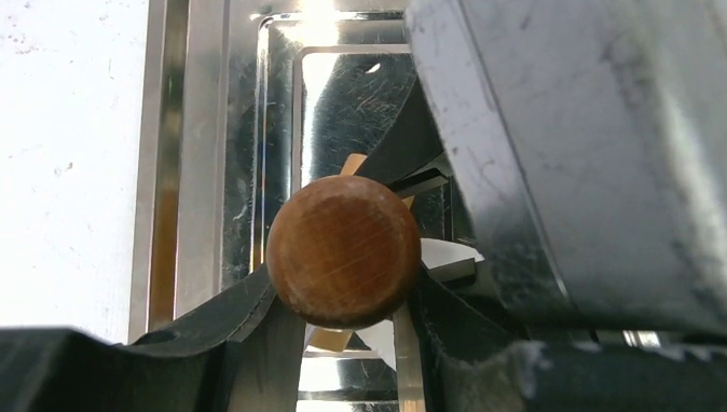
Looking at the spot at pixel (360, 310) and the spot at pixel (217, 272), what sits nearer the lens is the spot at pixel (360, 310).
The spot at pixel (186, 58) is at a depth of 11 inches.
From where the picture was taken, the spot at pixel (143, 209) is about 10 inches away.
